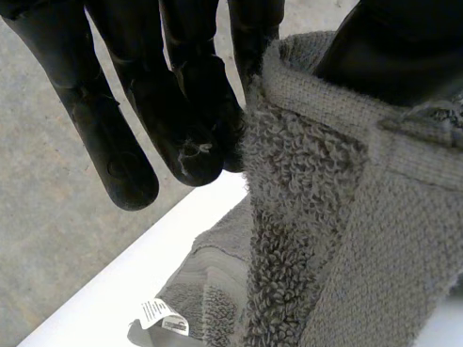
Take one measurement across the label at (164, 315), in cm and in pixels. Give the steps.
True size ≈ 3.6 cm
Edge pixels: (140, 312), (186, 318)
Size in pixels = √((186 − 140)² + (318 − 312)²) = 46 px
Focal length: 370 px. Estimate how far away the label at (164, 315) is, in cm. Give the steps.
Distance from the camera = focal length × true size / size in pixels = 370 × 3.6 / 46 = 29.0 cm
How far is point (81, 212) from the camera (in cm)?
63.0
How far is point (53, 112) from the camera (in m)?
0.604
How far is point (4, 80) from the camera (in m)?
0.572
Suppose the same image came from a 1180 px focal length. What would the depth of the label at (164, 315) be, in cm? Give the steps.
Distance from the camera = focal length × true size / size in pixels = 1180 × 3.6 / 46 = 92.3 cm
